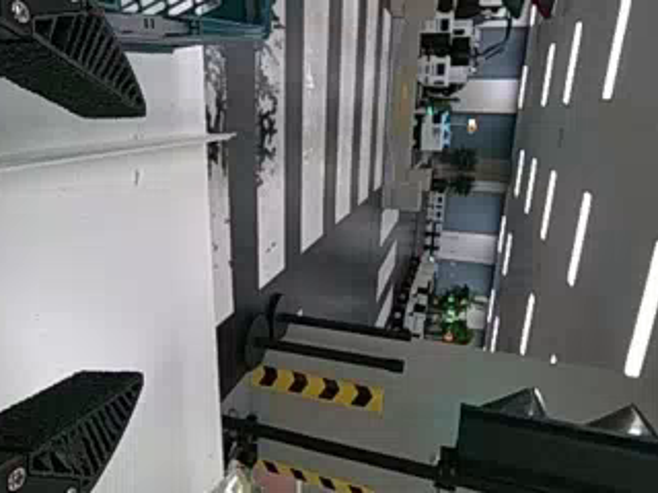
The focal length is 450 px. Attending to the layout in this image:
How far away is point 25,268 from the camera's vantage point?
346mm

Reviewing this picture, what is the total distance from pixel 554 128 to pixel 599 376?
6803 mm

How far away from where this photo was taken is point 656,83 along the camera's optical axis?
4.136 metres

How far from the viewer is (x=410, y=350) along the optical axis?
9.976ft

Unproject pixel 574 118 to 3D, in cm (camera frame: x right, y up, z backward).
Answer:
(379.1, 199.2, -700.2)

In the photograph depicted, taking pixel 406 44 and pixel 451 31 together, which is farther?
pixel 451 31

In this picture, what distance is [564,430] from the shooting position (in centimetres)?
157.3

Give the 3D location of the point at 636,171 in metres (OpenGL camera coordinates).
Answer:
(2.953, 0.724, -4.379)

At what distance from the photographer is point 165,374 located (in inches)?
21.53

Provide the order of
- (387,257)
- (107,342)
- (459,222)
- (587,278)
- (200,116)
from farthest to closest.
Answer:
(459,222)
(387,257)
(587,278)
(200,116)
(107,342)

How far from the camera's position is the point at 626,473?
59.18 inches

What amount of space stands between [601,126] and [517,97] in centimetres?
852.8

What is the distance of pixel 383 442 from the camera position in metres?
2.534

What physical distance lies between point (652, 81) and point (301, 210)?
11.852 feet

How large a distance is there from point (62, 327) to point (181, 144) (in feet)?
0.729

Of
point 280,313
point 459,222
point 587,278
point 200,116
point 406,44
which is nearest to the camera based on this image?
point 200,116

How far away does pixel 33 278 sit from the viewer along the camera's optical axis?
13.99 inches

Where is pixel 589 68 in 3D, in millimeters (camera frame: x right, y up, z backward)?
(3706, 2546, -6461)

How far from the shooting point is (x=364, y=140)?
503.9 cm

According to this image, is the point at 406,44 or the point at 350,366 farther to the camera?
the point at 406,44

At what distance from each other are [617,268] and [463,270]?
10.151 m

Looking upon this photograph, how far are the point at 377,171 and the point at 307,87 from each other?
3.069 metres
